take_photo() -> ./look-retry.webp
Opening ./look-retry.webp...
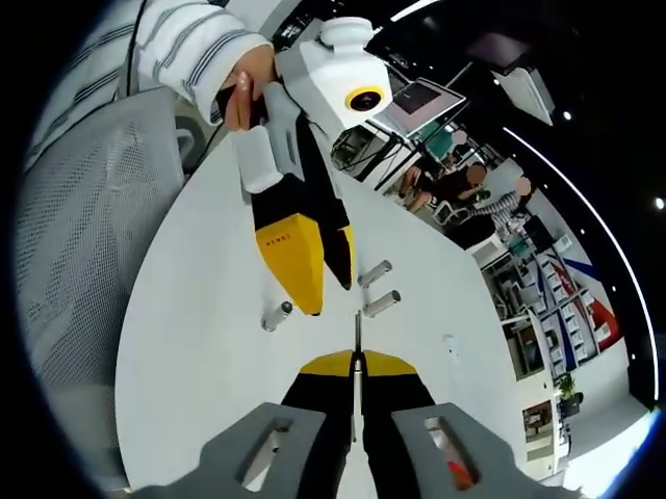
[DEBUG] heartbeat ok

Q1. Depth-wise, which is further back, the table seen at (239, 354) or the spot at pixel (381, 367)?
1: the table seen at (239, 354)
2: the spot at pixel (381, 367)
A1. 1: the table seen at (239, 354)

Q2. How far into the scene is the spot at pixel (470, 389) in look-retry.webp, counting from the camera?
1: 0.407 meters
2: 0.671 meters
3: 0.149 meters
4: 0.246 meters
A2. 1: 0.407 meters

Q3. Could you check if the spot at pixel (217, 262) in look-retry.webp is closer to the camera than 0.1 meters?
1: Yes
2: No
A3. 2: No

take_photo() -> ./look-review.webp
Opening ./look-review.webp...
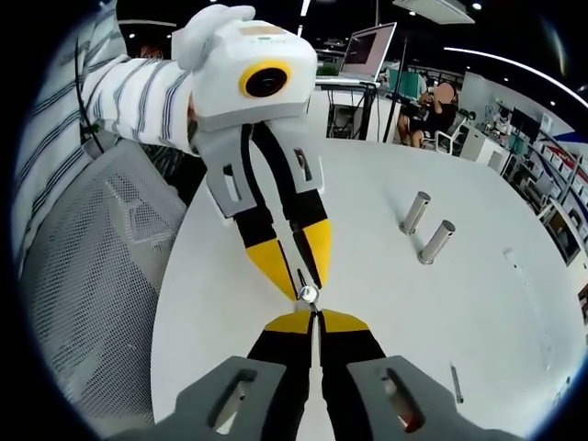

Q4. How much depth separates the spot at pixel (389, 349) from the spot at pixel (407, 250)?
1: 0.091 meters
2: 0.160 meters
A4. 1: 0.091 meters

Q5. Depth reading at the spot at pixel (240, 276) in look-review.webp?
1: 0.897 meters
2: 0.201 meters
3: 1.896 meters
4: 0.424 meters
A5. 2: 0.201 meters

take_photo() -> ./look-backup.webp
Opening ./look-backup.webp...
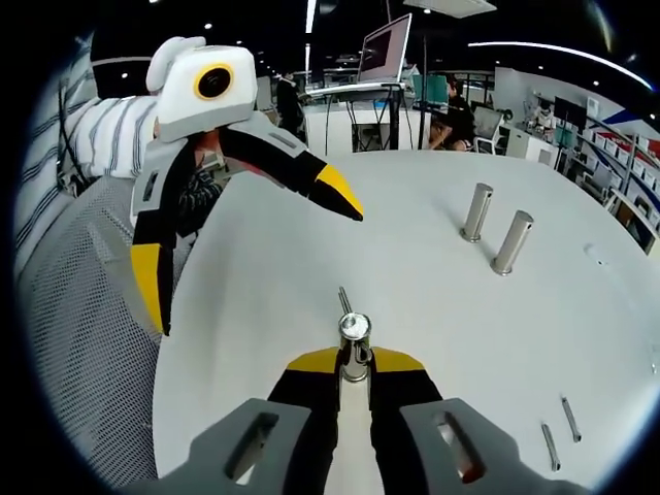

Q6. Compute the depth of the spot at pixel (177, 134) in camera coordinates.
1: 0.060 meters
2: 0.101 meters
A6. 2: 0.101 meters

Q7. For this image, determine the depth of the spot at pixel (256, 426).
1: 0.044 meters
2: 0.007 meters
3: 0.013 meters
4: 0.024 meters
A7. 1: 0.044 meters

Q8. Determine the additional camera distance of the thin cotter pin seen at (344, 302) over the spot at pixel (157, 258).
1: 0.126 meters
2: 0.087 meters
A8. 2: 0.087 meters

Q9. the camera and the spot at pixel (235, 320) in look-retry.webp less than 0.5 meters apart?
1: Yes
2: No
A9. 1: Yes

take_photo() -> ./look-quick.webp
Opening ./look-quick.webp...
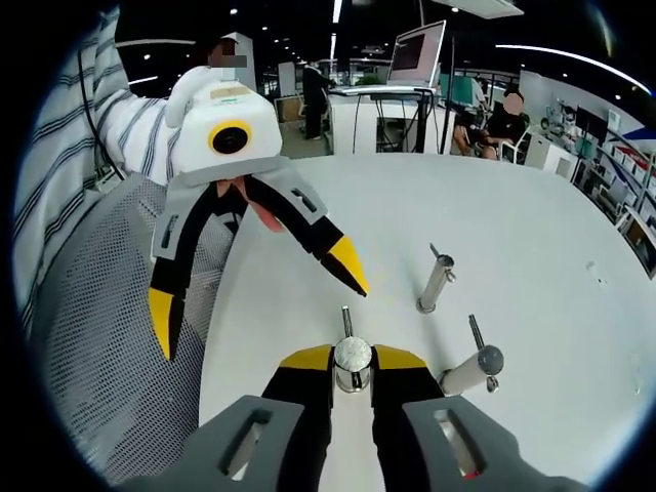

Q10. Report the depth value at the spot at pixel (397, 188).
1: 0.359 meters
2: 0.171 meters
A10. 1: 0.359 meters

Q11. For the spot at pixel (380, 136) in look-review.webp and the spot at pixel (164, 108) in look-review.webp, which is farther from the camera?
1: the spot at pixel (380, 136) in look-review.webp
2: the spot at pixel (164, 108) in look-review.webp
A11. 1: the spot at pixel (380, 136) in look-review.webp

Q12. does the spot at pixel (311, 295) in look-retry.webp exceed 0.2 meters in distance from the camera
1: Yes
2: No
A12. 2: No

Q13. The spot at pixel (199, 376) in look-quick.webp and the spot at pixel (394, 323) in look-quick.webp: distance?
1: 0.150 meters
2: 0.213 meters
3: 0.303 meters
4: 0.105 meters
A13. 2: 0.213 meters

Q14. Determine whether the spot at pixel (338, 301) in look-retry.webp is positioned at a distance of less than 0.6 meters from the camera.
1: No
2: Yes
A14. 2: Yes

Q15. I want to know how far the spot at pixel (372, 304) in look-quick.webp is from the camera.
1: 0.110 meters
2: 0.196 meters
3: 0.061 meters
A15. 2: 0.196 meters

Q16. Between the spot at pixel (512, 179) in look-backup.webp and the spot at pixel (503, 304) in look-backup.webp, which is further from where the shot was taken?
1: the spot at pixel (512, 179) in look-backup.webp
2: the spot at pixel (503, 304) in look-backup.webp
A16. 1: the spot at pixel (512, 179) in look-backup.webp

